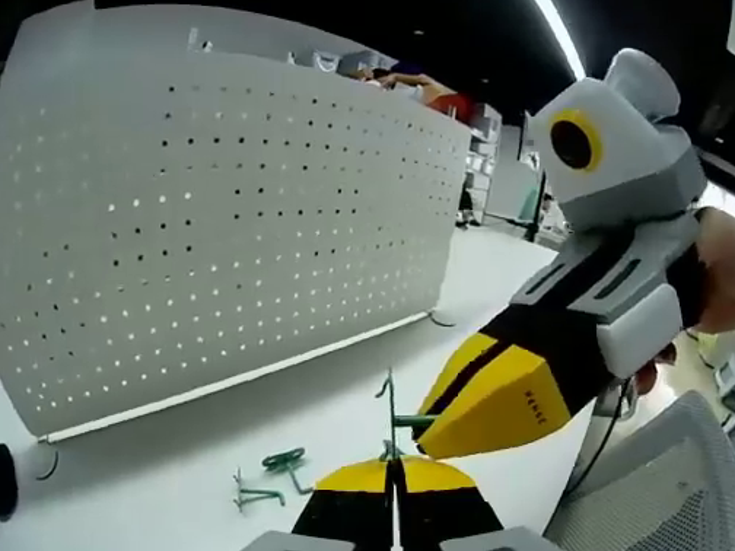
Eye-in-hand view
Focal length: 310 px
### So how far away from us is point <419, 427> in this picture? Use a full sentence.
Point <419, 427> has a depth from the camera of 10 cm.

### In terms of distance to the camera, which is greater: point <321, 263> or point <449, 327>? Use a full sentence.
Measured from the camera, the farther of point <321, 263> and point <449, 327> is point <449, 327>.

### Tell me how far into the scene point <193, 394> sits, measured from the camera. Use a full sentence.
Point <193, 394> has a depth from the camera of 31 cm.

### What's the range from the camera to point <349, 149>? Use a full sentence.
Point <349, 149> appears at a camera distance of 35 cm.

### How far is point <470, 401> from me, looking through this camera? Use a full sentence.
Looking through the camera, point <470, 401> is about 8 cm away.

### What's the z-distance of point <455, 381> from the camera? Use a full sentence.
Point <455, 381> appears at a camera distance of 10 cm.

